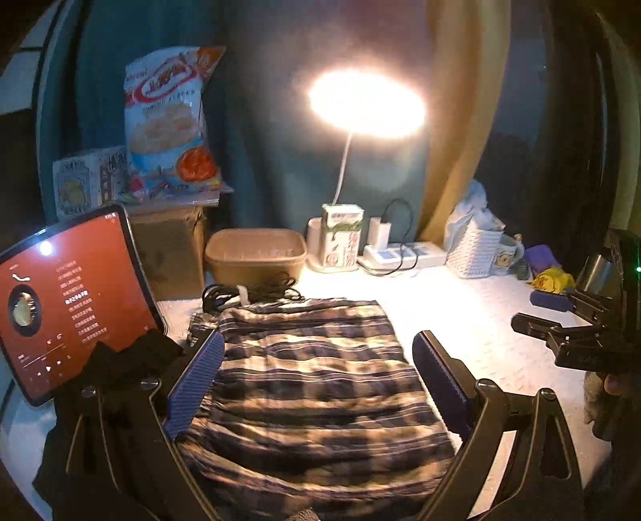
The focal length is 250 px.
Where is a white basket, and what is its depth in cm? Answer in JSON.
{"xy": [470, 257], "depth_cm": 43.4}
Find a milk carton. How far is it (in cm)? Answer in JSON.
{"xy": [341, 223], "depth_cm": 40.5}
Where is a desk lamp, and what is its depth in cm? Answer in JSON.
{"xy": [359, 102], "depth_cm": 26.8}
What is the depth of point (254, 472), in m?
0.121
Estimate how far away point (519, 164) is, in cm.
58.7
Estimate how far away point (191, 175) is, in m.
0.325
